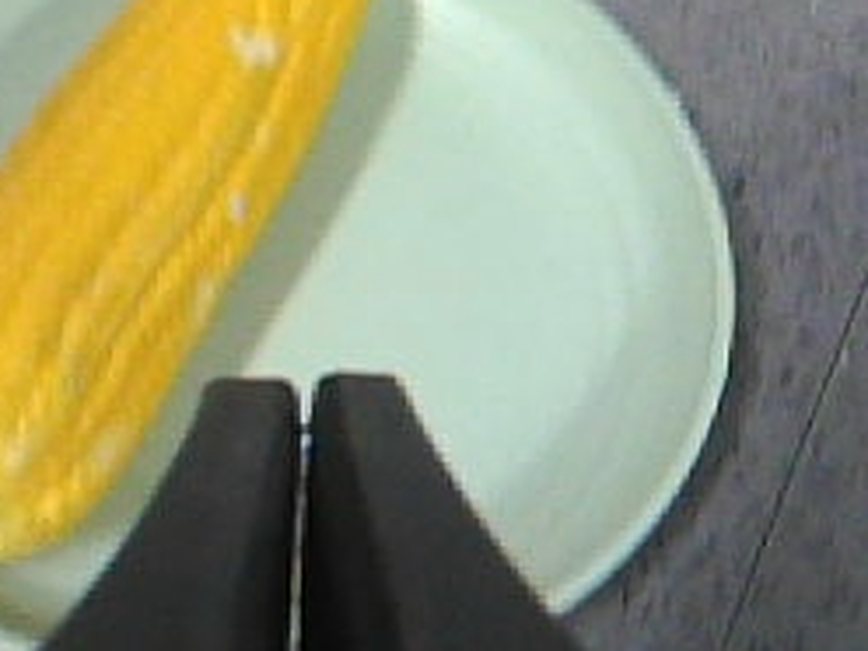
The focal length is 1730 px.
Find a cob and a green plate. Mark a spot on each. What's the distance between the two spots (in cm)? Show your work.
Cob: pixel (131, 190), depth ≈ 30.9 cm
Green plate: pixel (558, 197), depth ≈ 36.6 cm
Difference across the image ≈ 8.4 cm
Depth difference = 36.6 − 30.9 = 5.7 cm
Distance = √(difference across the image² + depth difference²) = √(8.4² + 5.7²) = 10.2 cm
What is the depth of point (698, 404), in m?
0.318
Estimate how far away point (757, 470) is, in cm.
34.0
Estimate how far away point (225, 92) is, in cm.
32.6
